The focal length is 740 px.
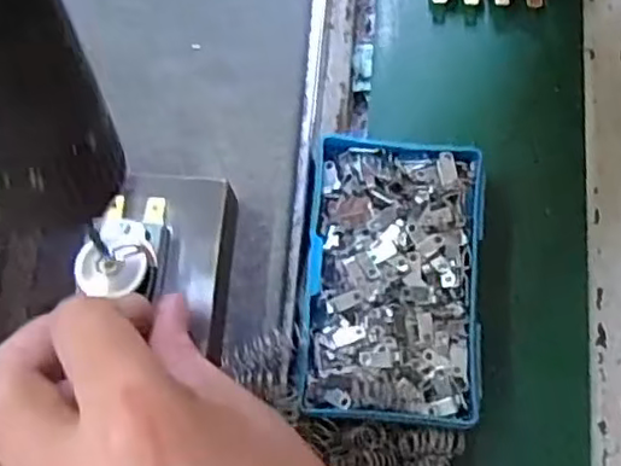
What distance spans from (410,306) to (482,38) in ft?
0.46

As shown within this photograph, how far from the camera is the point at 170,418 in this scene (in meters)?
0.18

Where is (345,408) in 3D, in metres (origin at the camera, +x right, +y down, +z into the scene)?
(0.013, 0.067, 0.281)

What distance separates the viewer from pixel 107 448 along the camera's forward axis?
0.590 ft

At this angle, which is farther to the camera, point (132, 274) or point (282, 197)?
point (282, 197)

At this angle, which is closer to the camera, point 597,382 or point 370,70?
point 597,382

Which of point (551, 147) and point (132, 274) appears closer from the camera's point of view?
point (132, 274)

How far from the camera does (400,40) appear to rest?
35.5 centimetres

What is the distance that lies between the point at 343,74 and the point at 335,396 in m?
0.16

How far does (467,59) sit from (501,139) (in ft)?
0.14

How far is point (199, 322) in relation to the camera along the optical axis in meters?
0.26

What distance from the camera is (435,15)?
353mm

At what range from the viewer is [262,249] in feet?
0.97

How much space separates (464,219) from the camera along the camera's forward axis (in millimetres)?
304

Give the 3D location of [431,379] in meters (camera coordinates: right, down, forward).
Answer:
(0.048, 0.058, 0.290)

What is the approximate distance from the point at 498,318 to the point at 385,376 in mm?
85

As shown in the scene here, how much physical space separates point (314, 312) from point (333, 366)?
0.02 meters

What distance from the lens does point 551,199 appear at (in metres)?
0.34

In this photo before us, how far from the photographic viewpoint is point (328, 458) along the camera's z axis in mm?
277

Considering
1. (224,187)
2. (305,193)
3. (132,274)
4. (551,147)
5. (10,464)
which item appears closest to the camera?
(10,464)

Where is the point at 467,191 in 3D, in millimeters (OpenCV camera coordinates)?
(66, -17, 306)

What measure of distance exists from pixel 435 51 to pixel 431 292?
0.408 feet

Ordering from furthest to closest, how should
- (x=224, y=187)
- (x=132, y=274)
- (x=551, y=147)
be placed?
1. (x=551, y=147)
2. (x=224, y=187)
3. (x=132, y=274)
